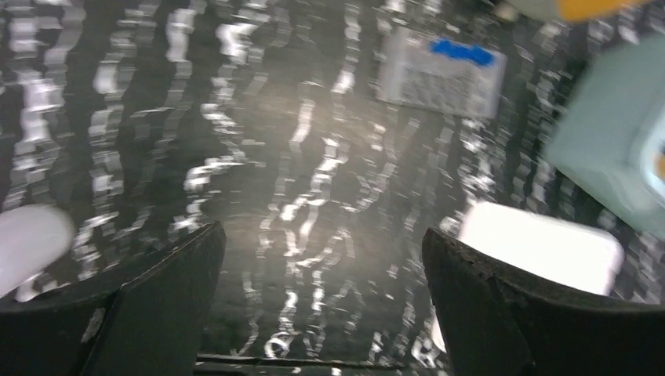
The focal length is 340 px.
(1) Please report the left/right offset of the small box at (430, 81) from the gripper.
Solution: Just about 0.127 m right.
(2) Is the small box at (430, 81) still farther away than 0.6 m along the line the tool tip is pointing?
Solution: no
